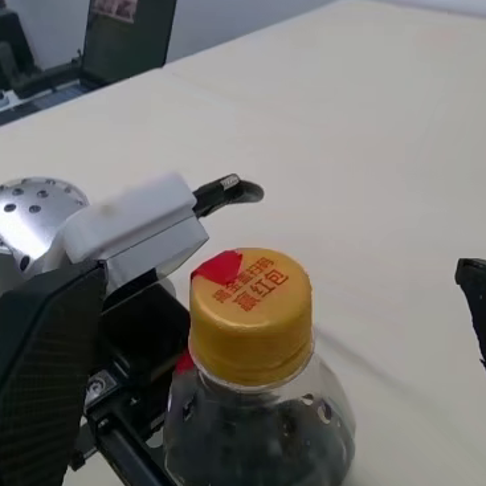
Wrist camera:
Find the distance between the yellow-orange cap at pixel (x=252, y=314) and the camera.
Depth: 11.2 cm.

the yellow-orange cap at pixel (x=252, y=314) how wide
Approximately 2.7 cm.

